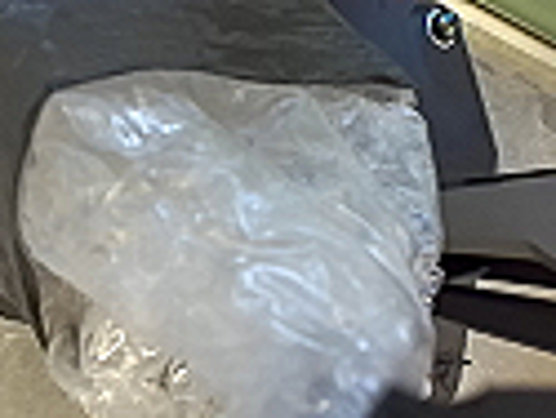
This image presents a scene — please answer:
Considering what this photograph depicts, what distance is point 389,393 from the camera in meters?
0.109

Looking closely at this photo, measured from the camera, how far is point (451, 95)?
0.580 m

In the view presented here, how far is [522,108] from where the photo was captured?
1055 millimetres

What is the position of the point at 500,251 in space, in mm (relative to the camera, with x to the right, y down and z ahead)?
(104, 20, 194)

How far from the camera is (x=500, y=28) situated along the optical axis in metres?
1.026

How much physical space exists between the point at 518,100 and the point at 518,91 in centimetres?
2.3

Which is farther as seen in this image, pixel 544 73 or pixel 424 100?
pixel 544 73

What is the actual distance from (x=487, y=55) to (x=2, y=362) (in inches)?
46.41

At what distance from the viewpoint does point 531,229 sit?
0.160 meters

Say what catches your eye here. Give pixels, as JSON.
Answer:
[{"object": "trash bag", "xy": [220, 224]}]

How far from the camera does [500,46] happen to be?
3.387 ft

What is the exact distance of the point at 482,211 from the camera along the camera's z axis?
0.603 feet

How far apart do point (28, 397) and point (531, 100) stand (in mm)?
1259

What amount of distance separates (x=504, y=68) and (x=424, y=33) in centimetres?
60.3

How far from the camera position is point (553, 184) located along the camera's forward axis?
15.3cm

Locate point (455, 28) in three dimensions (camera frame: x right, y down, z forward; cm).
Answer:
(25.3, -25.7, 58.5)
